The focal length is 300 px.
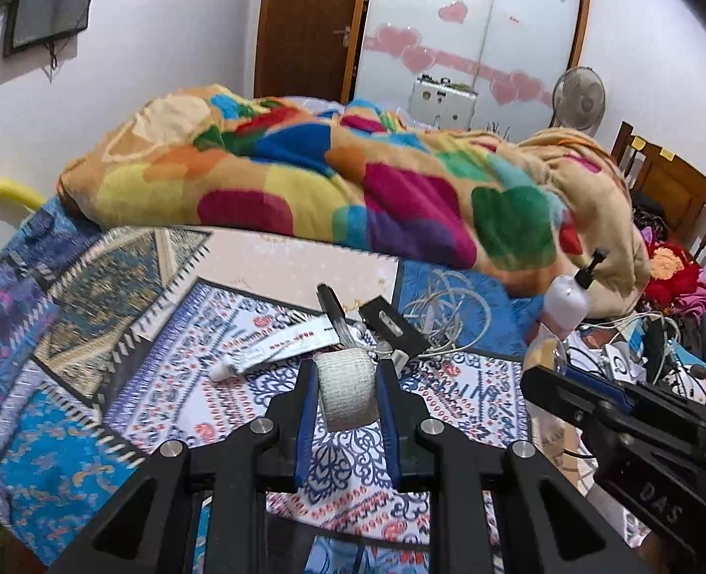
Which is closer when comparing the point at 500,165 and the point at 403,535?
the point at 403,535

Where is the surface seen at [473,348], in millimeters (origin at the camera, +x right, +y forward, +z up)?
(110, 256, -56)

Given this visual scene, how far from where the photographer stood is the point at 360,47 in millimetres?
1481

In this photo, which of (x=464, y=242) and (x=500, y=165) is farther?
(x=500, y=165)

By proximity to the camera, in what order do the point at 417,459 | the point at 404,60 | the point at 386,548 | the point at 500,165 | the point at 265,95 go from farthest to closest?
the point at 265,95 → the point at 404,60 → the point at 500,165 → the point at 386,548 → the point at 417,459

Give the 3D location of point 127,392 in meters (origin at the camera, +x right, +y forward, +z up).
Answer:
(-0.176, 0.177, -0.082)

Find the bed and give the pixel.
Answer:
(53, 320)

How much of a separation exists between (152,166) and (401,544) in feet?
1.800

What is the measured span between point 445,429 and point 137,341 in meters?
0.255

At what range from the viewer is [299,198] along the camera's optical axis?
382 mm

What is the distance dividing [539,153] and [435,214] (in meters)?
0.411

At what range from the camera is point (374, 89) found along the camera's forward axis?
1.668m

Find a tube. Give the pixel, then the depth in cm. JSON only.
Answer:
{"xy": [274, 349], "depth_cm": 21.8}

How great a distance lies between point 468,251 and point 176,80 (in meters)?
1.944

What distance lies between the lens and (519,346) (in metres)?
0.263

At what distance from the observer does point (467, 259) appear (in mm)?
368

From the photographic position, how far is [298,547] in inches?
5.00

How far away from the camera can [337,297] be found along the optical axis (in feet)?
0.924

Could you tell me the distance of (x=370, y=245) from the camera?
384 mm

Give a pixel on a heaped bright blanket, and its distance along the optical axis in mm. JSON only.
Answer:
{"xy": [327, 183], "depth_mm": 397}
